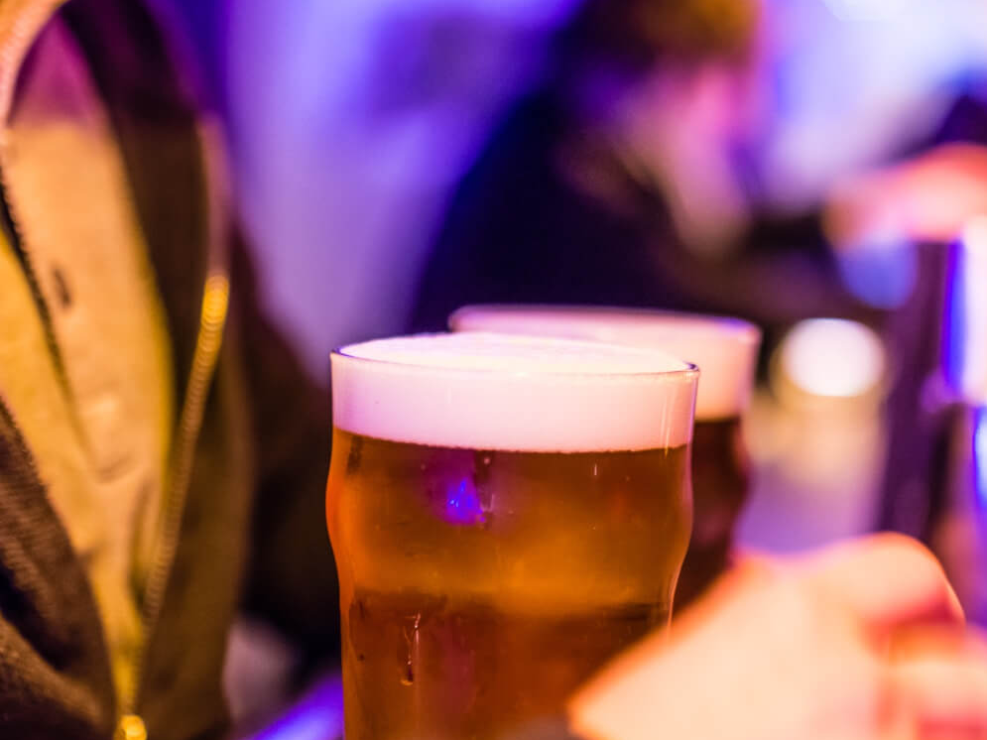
Measured along its longest side, the white beer foam head at (513, 392) is about 83 mm.
Measured along its longest side, the glass rim at (513, 373) is about 86 mm.
Between the pint glass of beer at (499, 521) and the jacket zipper at (176, 500), the one that lies farther from the camera is the jacket zipper.
